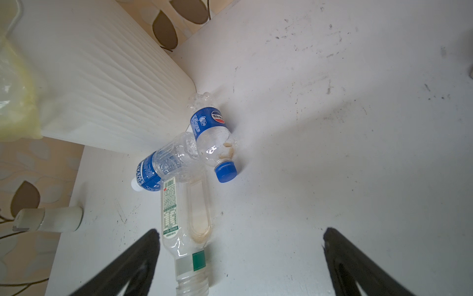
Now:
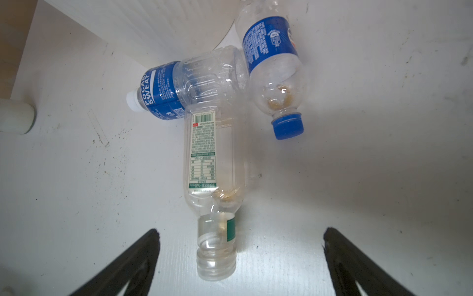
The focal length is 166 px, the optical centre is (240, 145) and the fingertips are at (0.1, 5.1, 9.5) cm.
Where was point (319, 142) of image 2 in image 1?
[255, 175]
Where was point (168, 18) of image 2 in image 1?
[146, 129]
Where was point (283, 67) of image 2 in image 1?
[212, 136]
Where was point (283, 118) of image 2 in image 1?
[219, 167]
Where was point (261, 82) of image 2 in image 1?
[203, 149]
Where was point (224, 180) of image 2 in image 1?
[183, 222]
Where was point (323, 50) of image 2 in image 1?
[247, 112]
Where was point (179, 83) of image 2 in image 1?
[156, 165]
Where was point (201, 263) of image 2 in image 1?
[179, 293]
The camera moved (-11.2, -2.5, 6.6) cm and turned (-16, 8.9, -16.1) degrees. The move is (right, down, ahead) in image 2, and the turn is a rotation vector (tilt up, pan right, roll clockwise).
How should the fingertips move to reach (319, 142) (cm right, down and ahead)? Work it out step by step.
Same point in image 1: (255, 175)
Lens distortion: small
Corrected for the turn = (255, 175) rotated by (16, -8.9, 16.1) degrees = (227, 128)
Disparity in x = 227 − 319 = -92 px
Pixels from centre = 227 − 240 = -13 px
Depth = (focal length × move right − pixels from centre × move ahead) ÷ disparity = (166 × (-11.2) − (-13) × 6.6) ÷ (-92) = (-1859.2 − (-85.8)) ÷ (-92) = -1773.4 ÷ (-92) = 19.3 cm
Right of the camera = (x − centre x) × depth ÷ focal length = (319 − 240) × 19.3 ÷ 166 = 9.2 cm
Down from the camera = (y − centre y) × depth ÷ focal length = (142 − 145) × 19.3 ÷ 166 = -0.3 cm
From the fingertips = (right, down, depth) − fingertips = (9.2, -0.3, 19.3) − (0.1, 5.1, 9.5) = (9.1, -5.4, 9.8) cm
Is that point where the fingertips would close? no
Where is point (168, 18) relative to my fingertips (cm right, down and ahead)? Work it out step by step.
Same point in image 1: (146, 129)
Lens distortion: small
Corrected for the turn = (146, 129) rotated by (16, -8.9, 16.1) degrees = (114, 39)
Disparity in x = 114 − 168 = -54 px
Pixels from centre = 114 − 240 = -126 px
Depth = (focal length × move right − pixels from centre × move ahead) ÷ disparity = (166 × (-11.2) − (-126) × 6.6) ÷ (-54) = (-1859.2 − (-831.6)) ÷ (-54) = -1027.6 ÷ (-54) = 19.0 cm
Right of the camera ≈ -8.3 cm
Down from the camera ≈ -13.5 cm
From the fingertips = (right, down, depth) − fingertips = (-8.3, -13.5, 19.0) − (0.1, 5.1, 9.5) = (-8.4, -18.6, 9.5) cm
Is that point where the fingertips would close? no
